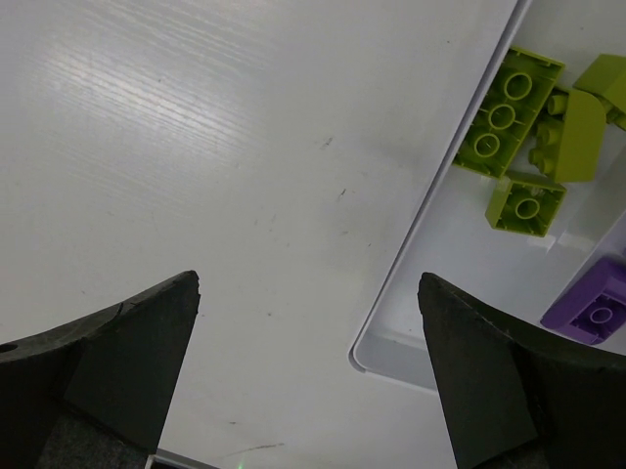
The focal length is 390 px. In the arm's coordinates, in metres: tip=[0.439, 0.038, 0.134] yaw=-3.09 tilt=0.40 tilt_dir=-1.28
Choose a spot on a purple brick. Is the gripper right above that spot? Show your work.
Purple brick: at (590, 312)
Spot straight below the gripper: (333, 177)
Gap right in the picture ≈ 0.174 m
Gap up in the picture ≈ -0.079 m
Picture right, in the arm's axes = (cos(yaw), sin(yaw)) = (cos(-3.09), sin(-3.09)) = (-0.999, -0.052)
Picture up, in the arm's axes = (-sin(yaw), cos(yaw)) = (0.052, -0.999)
Move = gap right × picture right + gap up × picture up = 0.174 × (-0.999, -0.052) + (-0.079) × (0.052, -0.999) = (-0.178, 0.070) m
Target = tip + move = (0.439, 0.038) + (-0.178, 0.070) = (0.261, 0.108) m
Distance to move = √((-0.178)² + 0.070²) = 0.191 m
Lined up (within 0.02 m)? 0.191 ≥ 0.02, so no
